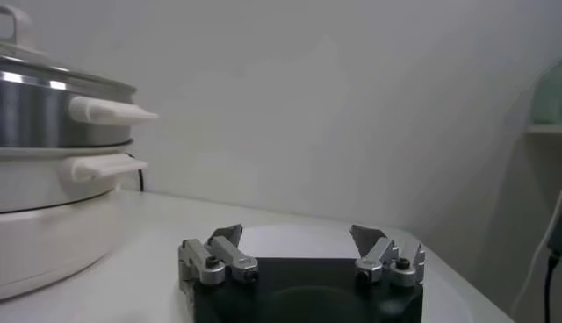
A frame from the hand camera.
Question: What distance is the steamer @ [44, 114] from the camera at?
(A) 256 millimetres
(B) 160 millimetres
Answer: A

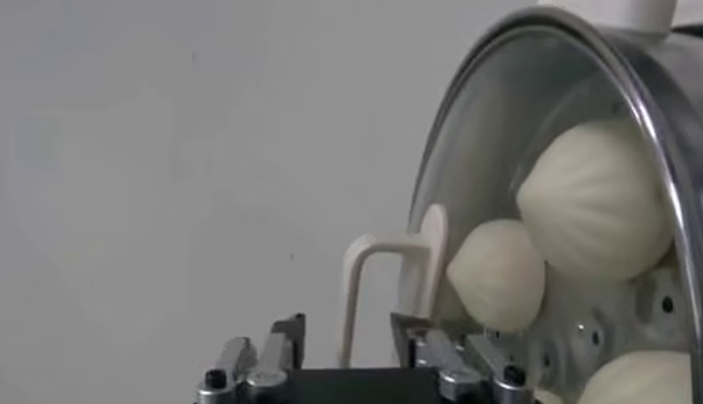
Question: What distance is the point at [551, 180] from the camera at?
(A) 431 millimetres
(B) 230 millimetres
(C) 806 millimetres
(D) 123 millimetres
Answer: B

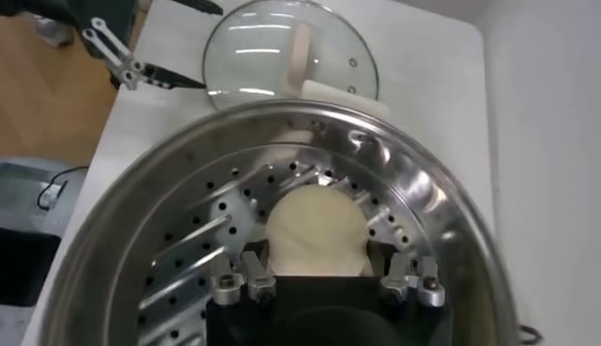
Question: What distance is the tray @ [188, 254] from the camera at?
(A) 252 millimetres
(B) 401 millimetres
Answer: A

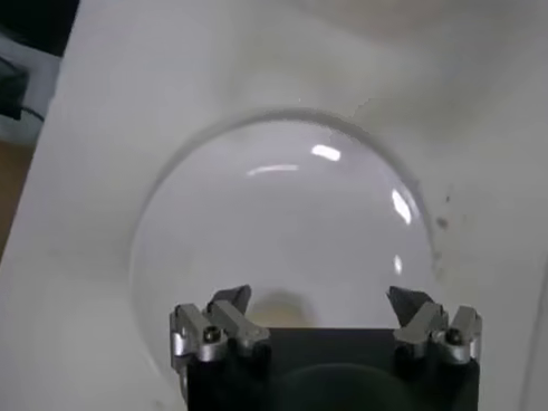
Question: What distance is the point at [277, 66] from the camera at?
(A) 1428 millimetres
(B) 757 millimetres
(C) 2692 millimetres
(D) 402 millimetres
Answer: D

